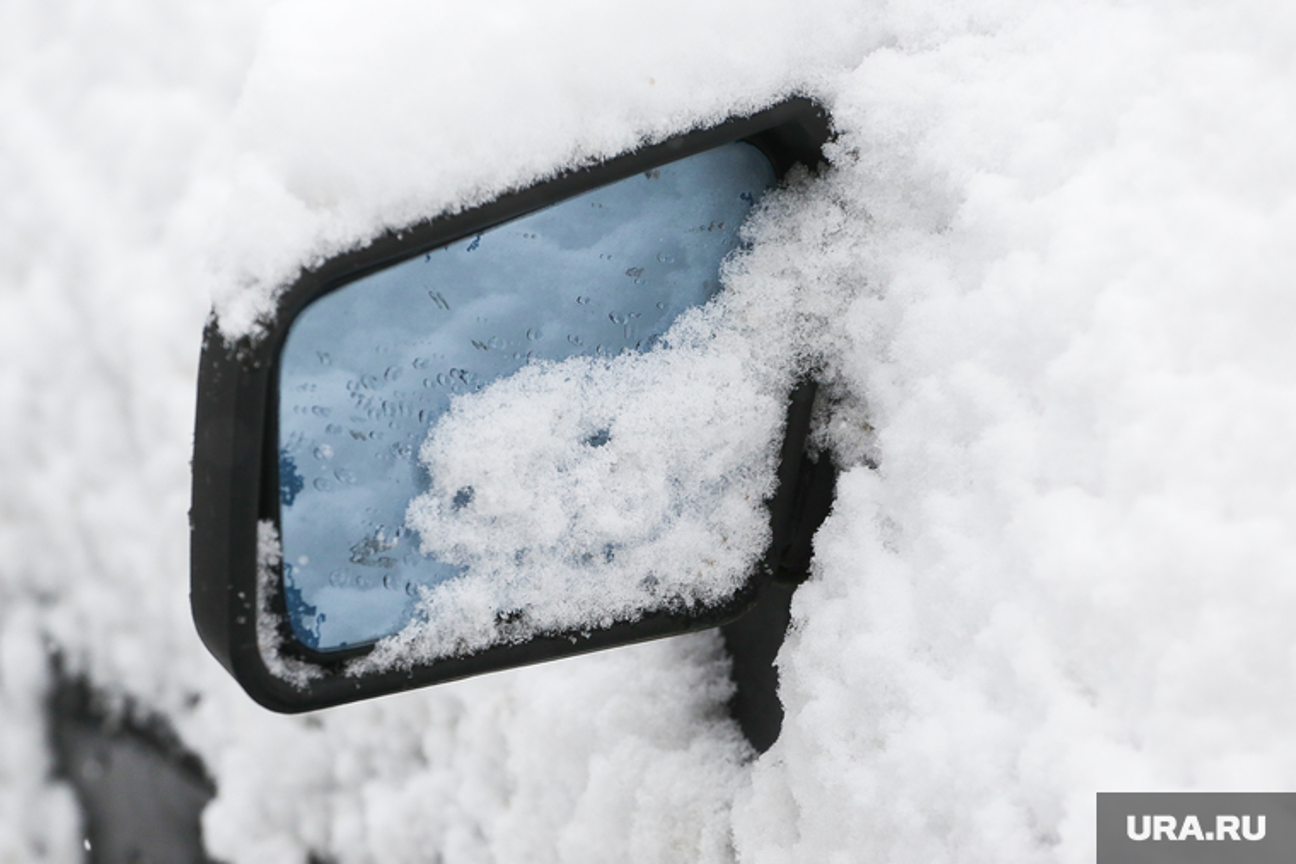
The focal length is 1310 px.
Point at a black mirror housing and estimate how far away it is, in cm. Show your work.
Position in the image: (258, 483)
Endpoints: (191, 605), (826, 135)
Size in the image = sqrt((826 - 191)^2 + (605 - 135)^2) = 790 px
Real size ≈ 21.2 cm
Depth = focal length * real size / size in the image = 1310 * 21.2 / 790 = 35.2 cm
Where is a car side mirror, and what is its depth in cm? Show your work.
Position in the image: (498, 437)
Endpoints: (202, 626), (826, 135)
Size in the image = sqrt((826 - 202)^2 + (626 - 135)^2) = 794 px
Real size ≈ 23.9 cm
Depth = focal length * real size / size in the image = 1310 * 23.9 / 794 = 39.4 cm
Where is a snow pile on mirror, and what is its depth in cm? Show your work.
Position in the image: (595, 489)
Endpoints: (360, 667), (786, 380)
Size in the image = sqrt((786 - 360)^2 + (667 - 380)^2) = 514 px
Real size ≈ 16.4 cm
Depth = focal length * real size / size in the image = 1310 * 16.4 / 514 = 41.8 cm
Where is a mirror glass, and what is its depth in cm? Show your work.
Position in the image: (462, 351)
Endpoints: (282, 542), (742, 144)
Size in the image = sqrt((742 - 282)^2 + (542 - 144)^2) = 608 px
Real size ≈ 17.9 cm
Depth = focal length * real size / size in the image = 1310 * 17.9 / 608 = 38.6 cm
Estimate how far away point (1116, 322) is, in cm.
35.0
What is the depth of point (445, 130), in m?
0.354
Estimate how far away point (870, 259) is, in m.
0.415
